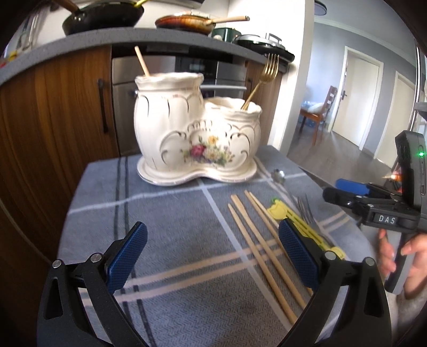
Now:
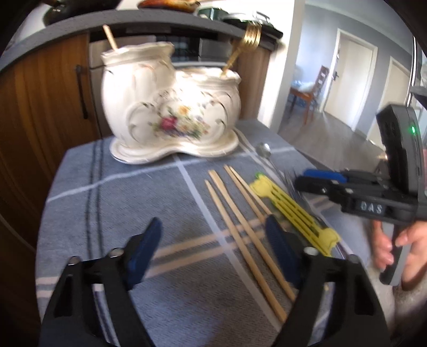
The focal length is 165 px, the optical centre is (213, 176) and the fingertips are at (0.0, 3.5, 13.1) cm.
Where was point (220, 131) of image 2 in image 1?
[243, 160]
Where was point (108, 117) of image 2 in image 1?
[139, 140]
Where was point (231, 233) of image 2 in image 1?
[252, 251]
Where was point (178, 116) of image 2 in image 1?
[207, 145]
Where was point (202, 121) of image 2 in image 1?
[229, 150]
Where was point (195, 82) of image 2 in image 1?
[223, 115]
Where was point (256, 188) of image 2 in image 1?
[272, 212]
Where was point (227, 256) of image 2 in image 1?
[249, 271]
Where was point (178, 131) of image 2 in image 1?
[205, 158]
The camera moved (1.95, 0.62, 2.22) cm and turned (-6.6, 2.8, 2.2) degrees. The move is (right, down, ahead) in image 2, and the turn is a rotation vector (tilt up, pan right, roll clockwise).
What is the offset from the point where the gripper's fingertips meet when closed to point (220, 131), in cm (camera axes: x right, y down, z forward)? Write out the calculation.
Same point in image 1: (243, 160)
Lens distortion: small
Without the rotation = (243, 160) rotated by (6.6, -2.8, -2.2) degrees = (234, 140)
Shift in x = 234 - 220 = 14 px
Pixels from centre = 234 - 213 = 21 px
Depth = (focal length × move right - pixels from centre × move ahead) / shift = (165 × 1.95 - 21 × 2.22) / 14 = (321.75 - 46.62) / 14 = 275.13 / 14 = 19.7 cm
Right of the camera ≈ 0.8 cm
Down from the camera ≈ -5.5 cm
From the fingertips = (right, down, depth) - fingertips = (0.8, -5.5, 19.7) - (0.0, 3.5, 13.1) = (0.8, -9.0, 6.6) cm
Would closing now pinch that exact spot? no
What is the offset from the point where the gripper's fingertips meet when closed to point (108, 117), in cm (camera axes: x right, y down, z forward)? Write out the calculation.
Same point in image 1: (139, 140)
Lens distortion: too large to triangulate
Estimated depth ≈ 15.5 cm
Right of the camera ≈ -12.3 cm
Down from the camera ≈ -6.8 cm
From the fingertips = (right, down, depth) - fingertips = (-12.3, -6.8, 15.5) - (0.0, 3.5, 13.1) = (-12.3, -10.3, 2.4) cm
Would closing now pinch that exact spot? no
